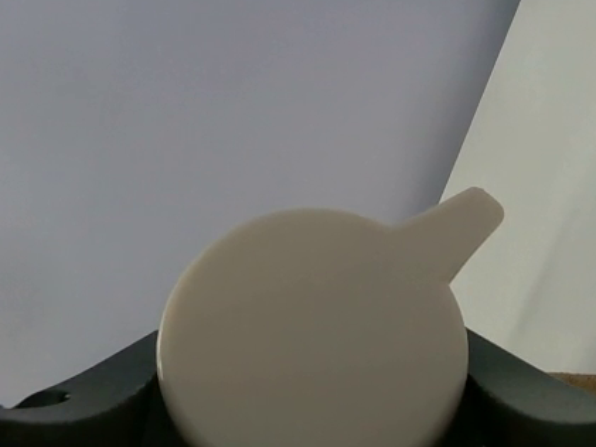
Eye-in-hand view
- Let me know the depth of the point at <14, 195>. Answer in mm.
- 609 millimeters
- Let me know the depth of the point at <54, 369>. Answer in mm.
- 688 millimeters
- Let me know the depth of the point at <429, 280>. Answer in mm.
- 89 millimeters
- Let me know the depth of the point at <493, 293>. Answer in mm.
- 513 millimeters
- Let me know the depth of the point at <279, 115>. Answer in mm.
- 624 millimeters
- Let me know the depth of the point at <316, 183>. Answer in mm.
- 657 millimeters
